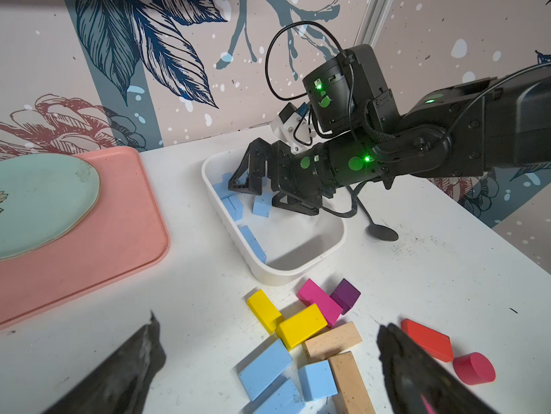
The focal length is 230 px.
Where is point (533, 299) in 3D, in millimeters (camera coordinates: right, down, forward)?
(444, 149, 420)

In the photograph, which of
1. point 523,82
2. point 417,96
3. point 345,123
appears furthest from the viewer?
point 417,96

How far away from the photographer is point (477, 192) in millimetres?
576

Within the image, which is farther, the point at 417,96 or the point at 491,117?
the point at 417,96

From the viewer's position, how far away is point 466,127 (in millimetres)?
176

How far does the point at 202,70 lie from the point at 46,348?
48.2 cm

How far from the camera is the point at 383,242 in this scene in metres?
0.440

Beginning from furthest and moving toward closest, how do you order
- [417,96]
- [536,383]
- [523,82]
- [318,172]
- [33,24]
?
1. [417,96]
2. [536,383]
3. [33,24]
4. [318,172]
5. [523,82]

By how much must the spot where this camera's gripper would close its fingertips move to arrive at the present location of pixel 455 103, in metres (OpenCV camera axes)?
(0.137, -0.121, 0.080)

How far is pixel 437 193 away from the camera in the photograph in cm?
56.1

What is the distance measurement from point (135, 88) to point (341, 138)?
0.400m

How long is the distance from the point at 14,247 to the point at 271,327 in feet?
1.154

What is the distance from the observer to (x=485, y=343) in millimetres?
355

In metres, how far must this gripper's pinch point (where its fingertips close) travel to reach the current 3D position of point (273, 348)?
0.217

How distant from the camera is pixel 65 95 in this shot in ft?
1.219

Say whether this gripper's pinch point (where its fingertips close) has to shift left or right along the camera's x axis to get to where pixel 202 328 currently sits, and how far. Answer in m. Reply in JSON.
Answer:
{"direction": "left", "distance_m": 0.090}

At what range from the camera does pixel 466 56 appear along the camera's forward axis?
50.4cm

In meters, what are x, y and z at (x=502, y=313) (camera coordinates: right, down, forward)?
(0.366, 0.160, 0.392)

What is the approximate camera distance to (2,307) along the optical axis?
0.869 feet

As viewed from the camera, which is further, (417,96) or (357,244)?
(417,96)

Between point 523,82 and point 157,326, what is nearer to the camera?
point 523,82

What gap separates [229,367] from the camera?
0.904 ft

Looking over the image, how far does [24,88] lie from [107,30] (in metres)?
0.150

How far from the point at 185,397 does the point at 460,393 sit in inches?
10.98

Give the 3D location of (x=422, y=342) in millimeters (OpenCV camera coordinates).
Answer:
(196, 170, 323)

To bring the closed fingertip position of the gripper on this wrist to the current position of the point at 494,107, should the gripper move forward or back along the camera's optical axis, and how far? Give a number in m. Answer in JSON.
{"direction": "forward", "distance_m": 0.067}

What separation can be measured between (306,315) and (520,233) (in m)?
0.562
